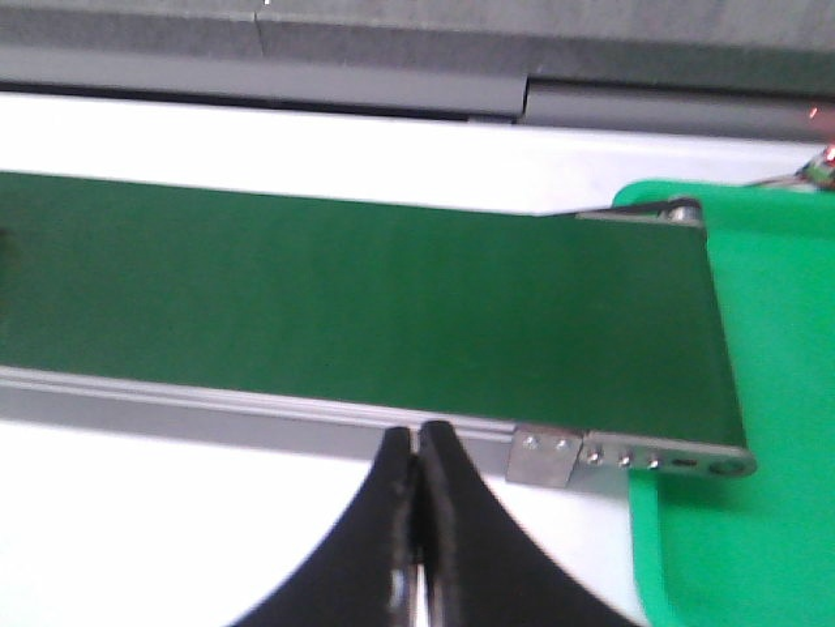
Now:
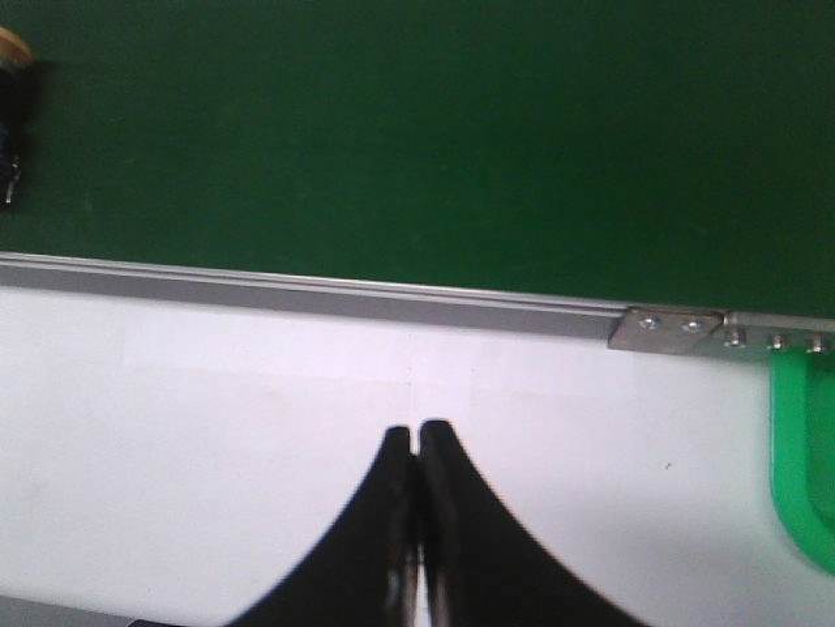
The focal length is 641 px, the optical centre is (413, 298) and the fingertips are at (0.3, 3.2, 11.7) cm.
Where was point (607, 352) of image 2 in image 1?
[507, 486]
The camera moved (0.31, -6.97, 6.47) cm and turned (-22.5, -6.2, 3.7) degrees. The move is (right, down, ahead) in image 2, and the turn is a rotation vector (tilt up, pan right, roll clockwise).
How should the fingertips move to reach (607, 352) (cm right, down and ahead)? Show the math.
Match in image 1: (507, 486)
Lens distortion: small
Corrected for the turn = (507, 486) rotated by (22.5, 6.2, -3.7) degrees = (579, 221)
Disparity in y = 221 − 352 = -131 px
Pixels from centre = 221 − 298 = -77 px
Depth = (focal length × move down − pixels from centre × move ahead) ÷ disparity = (641 × (-6.97) − (-77) × 6.47) ÷ (-131) = (-4467.77 − (-498.19)) ÷ (-131) = -3969.58 ÷ (-131) = 30.3 cm
Right of the camera = (x − centre x) × depth ÷ focal length = (607 − 413) × 30.3 ÷ 641 = 9.2 cm
Down from the camera = (y − centre y) × depth ÷ focal length = (352 − 298) × 30.3 ÷ 641 = 2.6 cm
Offset = (right, down, depth) − fingertips = (9.2, 2.6, 30.3) − (0.3, 3.2, 11.7) = (8.9, -0.6, 18.6) cm
Is that point where the fingertips would close? no
